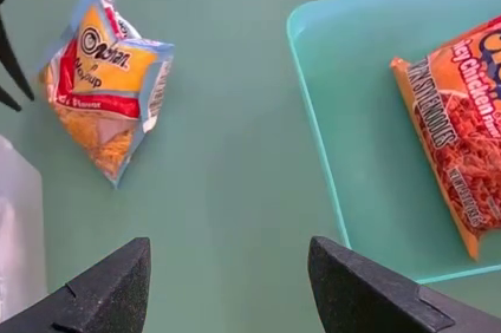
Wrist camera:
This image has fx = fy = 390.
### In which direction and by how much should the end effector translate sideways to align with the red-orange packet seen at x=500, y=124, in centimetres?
Right 16.2 cm.

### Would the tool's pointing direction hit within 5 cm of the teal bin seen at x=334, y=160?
No.

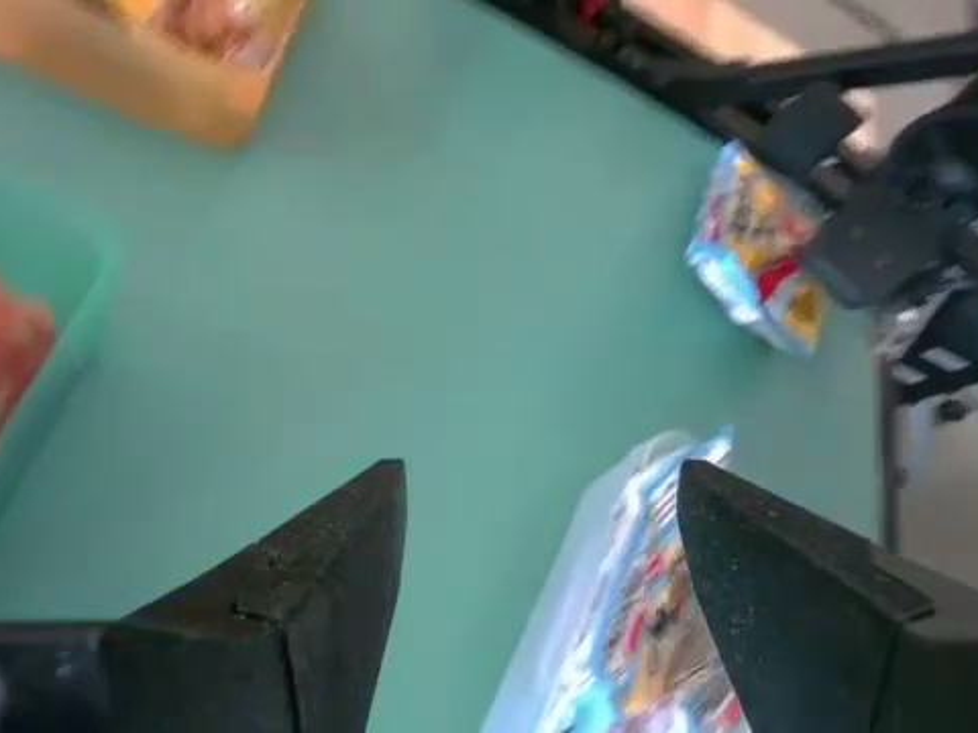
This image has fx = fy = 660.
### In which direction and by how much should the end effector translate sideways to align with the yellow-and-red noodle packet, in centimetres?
Right 17.7 cm.

